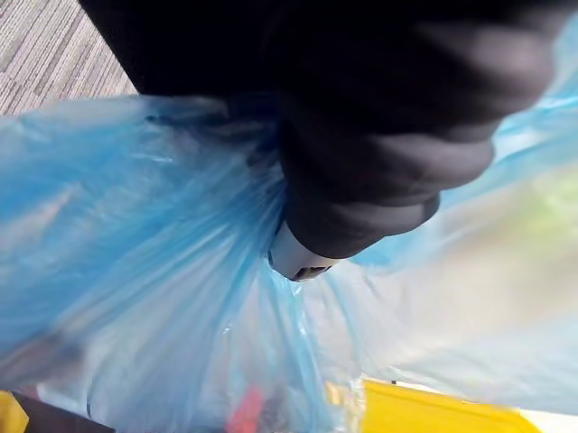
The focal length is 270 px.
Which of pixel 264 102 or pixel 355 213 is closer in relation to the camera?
pixel 355 213

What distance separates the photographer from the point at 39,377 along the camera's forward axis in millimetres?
137

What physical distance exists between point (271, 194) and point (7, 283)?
12.4 centimetres

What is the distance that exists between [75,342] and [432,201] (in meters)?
0.17

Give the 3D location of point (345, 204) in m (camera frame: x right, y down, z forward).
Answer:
(0.012, -0.005, 0.066)

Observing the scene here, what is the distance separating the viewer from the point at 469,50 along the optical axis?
0.04 metres

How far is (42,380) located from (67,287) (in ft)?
0.20

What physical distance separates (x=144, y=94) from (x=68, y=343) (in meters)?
0.12

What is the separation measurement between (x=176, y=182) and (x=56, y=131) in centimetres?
5.7

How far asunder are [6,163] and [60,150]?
0.98 inches

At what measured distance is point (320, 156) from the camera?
2.38 inches

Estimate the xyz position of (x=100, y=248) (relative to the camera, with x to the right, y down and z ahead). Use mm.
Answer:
(-87, 10, 122)

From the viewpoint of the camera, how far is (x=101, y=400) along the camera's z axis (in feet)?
0.48

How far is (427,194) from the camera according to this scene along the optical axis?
0.06 m

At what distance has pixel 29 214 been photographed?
11.8cm

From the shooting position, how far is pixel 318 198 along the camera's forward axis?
0.07 metres

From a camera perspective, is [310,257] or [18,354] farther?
[18,354]

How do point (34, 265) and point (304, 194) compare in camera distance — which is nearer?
point (304, 194)

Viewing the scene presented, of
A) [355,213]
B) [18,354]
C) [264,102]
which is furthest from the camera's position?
[18,354]

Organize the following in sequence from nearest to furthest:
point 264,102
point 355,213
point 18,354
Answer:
point 355,213 → point 264,102 → point 18,354

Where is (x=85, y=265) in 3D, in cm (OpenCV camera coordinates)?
(-9.5, 1.8, 12.3)

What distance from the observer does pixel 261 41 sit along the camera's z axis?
5.0 centimetres

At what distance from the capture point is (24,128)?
0.380ft
